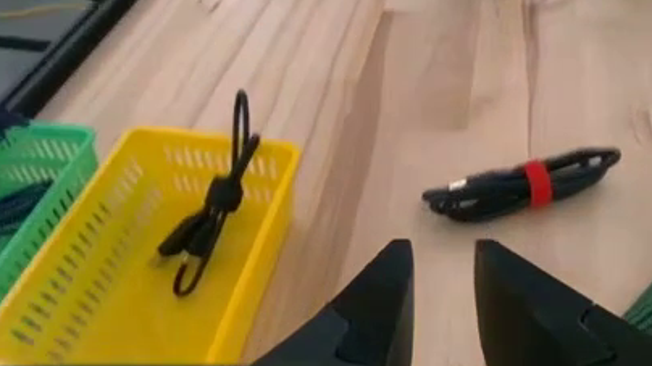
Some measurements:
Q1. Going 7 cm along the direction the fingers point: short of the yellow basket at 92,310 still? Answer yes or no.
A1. Yes.

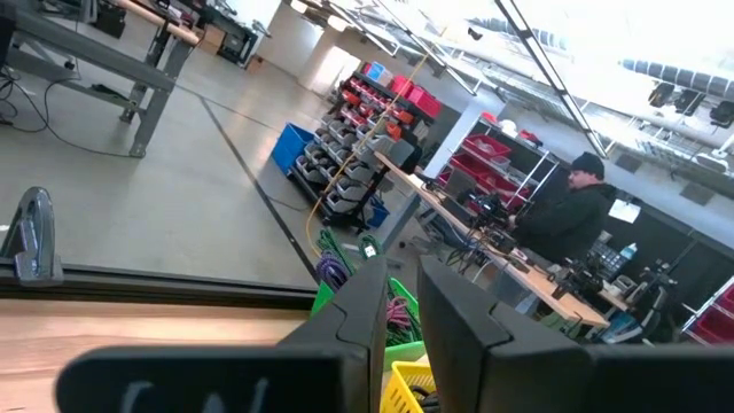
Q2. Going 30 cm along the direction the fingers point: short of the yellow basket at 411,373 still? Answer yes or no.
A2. No.

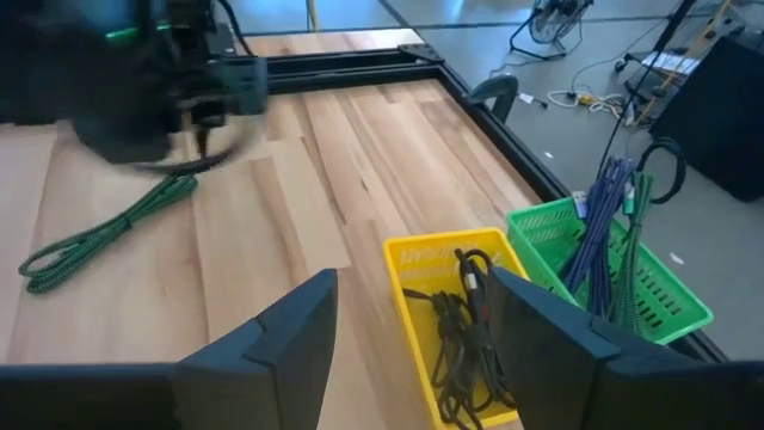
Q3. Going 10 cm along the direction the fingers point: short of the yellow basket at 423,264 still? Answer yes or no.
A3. Yes.

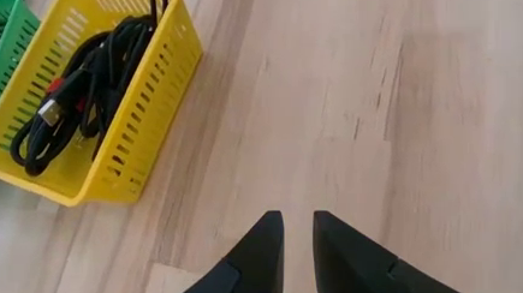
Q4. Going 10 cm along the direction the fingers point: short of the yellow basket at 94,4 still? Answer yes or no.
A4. Yes.

